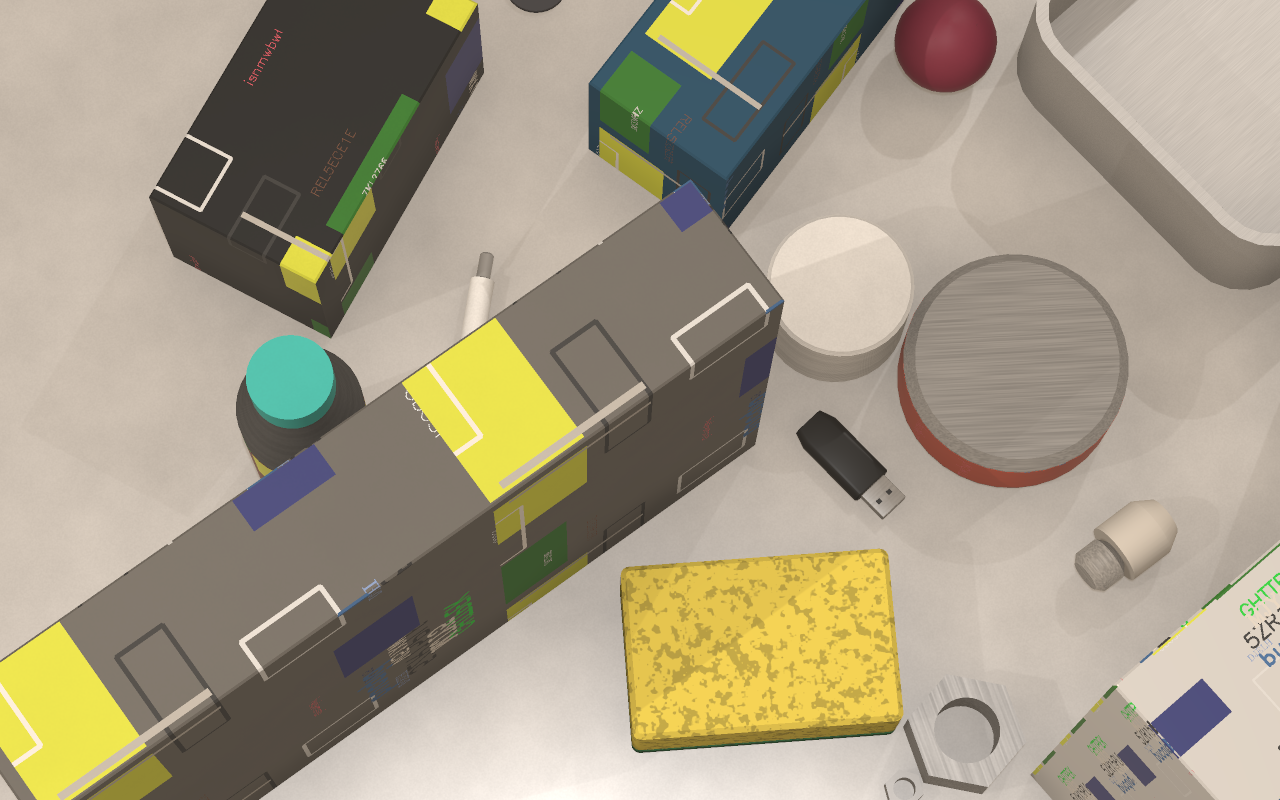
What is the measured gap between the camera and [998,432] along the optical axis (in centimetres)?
124.3

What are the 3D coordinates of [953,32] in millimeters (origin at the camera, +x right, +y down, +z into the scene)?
(120, -141, 1278)

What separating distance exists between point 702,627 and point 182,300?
243 mm

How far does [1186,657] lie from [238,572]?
30.1 centimetres

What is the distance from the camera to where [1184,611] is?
1263mm

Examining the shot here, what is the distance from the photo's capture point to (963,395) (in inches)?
49.08

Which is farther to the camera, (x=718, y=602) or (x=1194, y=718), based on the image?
(x=718, y=602)

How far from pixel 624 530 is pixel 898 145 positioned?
0.629 ft

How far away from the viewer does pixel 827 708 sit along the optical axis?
3.990 ft

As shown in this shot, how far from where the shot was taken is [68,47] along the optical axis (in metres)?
1.313

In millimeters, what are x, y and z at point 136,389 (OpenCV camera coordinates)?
(-193, -4, 1279)

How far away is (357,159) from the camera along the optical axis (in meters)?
1.222

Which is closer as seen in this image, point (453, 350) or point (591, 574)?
point (453, 350)

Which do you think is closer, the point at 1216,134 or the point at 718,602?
the point at 718,602

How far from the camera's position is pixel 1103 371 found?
1.250 metres

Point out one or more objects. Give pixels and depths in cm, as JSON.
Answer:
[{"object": "box", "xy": [317, 146], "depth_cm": 122.3}, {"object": "cylinder", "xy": [840, 297], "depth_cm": 124.9}]

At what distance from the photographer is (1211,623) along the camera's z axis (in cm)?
105.4

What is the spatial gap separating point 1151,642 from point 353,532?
35.1cm
